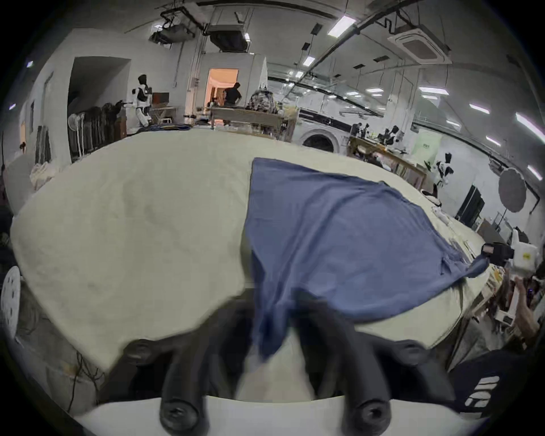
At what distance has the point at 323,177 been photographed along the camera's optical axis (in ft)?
1.502

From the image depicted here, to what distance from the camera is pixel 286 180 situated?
0.386m

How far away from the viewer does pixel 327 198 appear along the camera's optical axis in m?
0.355

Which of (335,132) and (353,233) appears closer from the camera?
(353,233)

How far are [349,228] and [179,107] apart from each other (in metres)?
6.563

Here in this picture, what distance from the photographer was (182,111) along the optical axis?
170.52 inches

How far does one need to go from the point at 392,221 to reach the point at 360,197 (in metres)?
0.115

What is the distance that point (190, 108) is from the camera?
463.4 centimetres

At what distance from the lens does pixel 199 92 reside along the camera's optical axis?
14.769 ft

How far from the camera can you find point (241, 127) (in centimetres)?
185.0

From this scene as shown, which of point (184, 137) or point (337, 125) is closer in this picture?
point (184, 137)

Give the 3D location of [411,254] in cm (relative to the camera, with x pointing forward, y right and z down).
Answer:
(27.1, 31.2, 8.0)

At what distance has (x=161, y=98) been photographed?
325.4 cm

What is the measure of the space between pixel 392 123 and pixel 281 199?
7.591 metres

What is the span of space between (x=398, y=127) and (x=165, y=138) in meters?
7.737

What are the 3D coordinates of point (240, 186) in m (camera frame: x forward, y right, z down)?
(0.329, -0.068, -0.067)

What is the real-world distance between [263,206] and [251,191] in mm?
48

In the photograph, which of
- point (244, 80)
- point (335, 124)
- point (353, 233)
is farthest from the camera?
point (244, 80)

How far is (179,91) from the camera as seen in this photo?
387.0cm

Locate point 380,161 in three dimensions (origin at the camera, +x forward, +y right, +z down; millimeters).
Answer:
(3781, 3087, -1648)

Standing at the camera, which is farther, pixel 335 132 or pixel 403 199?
pixel 335 132

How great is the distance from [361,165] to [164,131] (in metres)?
1.217

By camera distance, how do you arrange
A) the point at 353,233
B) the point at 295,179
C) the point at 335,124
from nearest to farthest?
the point at 353,233
the point at 295,179
the point at 335,124
